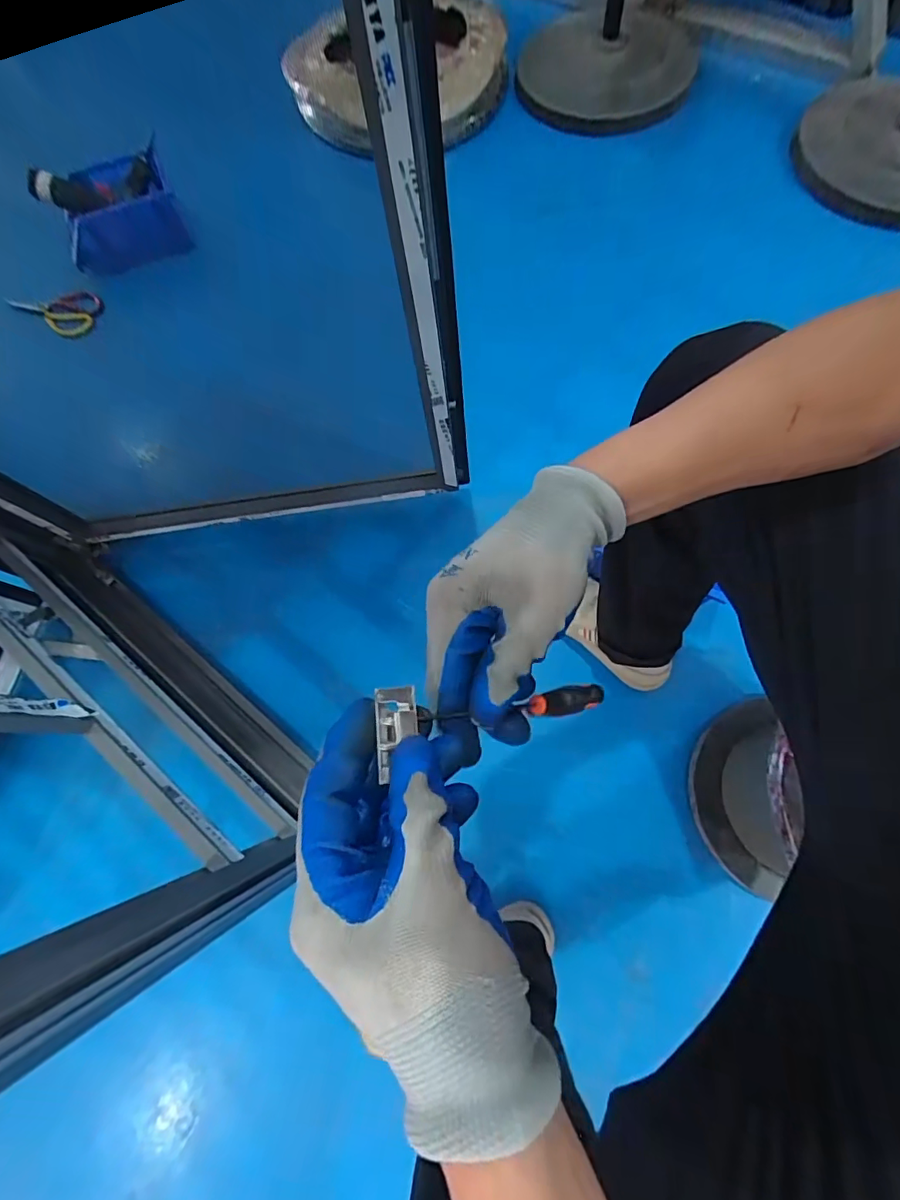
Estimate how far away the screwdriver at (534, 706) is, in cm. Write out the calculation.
Edge pixels: (420, 720), (604, 694)
Actual span parallel to the image plane ≈ 10.8 cm
Apparent span = √((604 - 420)² + (720 - 694)²) = 186 px
Focal length ≈ 500 px
Distance = focal length · actual span / apparent span = 500 · 10.8 / 186 = 29.0 cm
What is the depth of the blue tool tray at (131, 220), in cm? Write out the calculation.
Edge pixels: (71, 257), (185, 220)
Actual span parallel to the image plane ≈ 24.4 cm
Apparent span = √((185 - 71)² + (257 - 220)²) = 120 px
Distance = focal length · actual span / apparent span = 500 · 24.4 / 120 = 101.7 cm
